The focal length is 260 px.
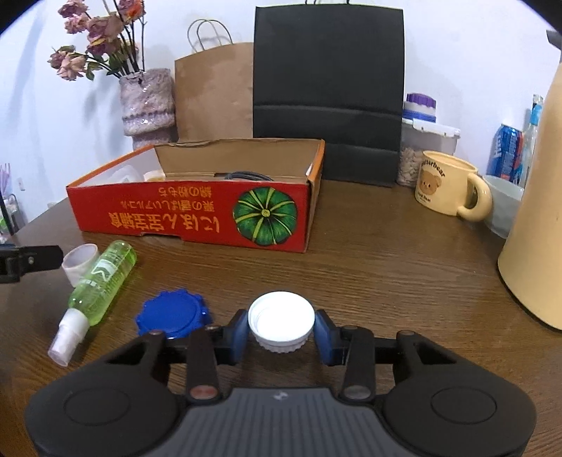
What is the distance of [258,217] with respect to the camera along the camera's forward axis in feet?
0.763

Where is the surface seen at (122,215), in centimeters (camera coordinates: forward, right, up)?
(26.3, -18.8, 4.5)

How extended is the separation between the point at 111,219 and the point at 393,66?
0.461 metres

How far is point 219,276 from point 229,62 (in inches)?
17.35

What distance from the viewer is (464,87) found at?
356 mm

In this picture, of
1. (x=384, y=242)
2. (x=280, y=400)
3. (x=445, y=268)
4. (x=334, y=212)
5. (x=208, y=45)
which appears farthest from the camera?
(x=208, y=45)

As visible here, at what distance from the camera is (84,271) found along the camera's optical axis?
195 mm

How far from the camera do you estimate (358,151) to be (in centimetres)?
40.0

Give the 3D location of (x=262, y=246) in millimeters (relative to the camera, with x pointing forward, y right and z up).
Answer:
(252, -19, 7)

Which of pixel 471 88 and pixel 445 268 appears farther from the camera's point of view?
pixel 471 88

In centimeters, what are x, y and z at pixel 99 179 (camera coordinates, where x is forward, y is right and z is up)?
(31.6, -28.0, 11.4)

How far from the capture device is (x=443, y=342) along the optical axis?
157 mm

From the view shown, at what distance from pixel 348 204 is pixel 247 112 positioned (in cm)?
27.8

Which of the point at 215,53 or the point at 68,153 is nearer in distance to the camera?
the point at 215,53

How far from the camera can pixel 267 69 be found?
361 millimetres

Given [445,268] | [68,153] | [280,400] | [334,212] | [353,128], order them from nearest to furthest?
[280,400], [445,268], [334,212], [353,128], [68,153]

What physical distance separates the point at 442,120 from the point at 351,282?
1.494 ft

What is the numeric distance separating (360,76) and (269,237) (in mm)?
311

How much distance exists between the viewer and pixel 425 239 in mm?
273

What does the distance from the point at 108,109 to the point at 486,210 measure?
0.947 m

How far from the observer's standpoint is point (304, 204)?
218 millimetres

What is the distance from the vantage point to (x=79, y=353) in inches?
5.59

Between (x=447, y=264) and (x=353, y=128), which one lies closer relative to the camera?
(x=447, y=264)
